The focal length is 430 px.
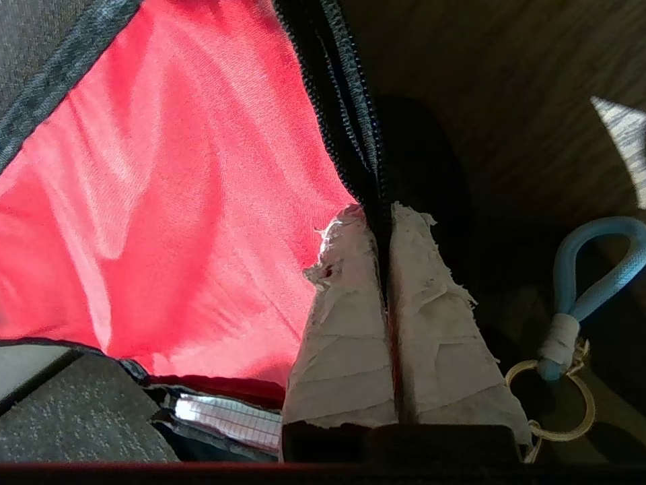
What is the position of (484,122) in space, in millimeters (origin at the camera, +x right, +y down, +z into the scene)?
(83, -61, 220)

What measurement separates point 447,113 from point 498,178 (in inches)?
1.76

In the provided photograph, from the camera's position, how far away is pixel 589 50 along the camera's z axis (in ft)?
0.589

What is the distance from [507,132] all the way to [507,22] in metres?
0.051

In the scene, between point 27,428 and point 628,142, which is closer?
point 628,142

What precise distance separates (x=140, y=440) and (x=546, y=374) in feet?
1.978

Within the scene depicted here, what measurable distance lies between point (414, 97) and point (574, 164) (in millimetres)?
87

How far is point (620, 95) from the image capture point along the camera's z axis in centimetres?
18.1

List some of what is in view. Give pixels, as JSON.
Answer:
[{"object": "brass key ring", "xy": [590, 411]}]

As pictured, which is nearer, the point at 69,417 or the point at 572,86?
the point at 572,86

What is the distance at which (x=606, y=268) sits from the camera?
20.7 cm

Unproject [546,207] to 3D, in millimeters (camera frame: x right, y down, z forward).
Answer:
(117, -19, 223)

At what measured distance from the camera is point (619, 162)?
19.4 cm

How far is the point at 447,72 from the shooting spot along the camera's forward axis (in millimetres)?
216

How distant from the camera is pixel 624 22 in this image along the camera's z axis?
165 millimetres

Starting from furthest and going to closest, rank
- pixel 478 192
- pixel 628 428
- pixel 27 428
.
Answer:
1. pixel 27 428
2. pixel 478 192
3. pixel 628 428

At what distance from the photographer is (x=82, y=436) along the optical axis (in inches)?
22.78

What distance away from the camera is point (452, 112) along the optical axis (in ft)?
0.738
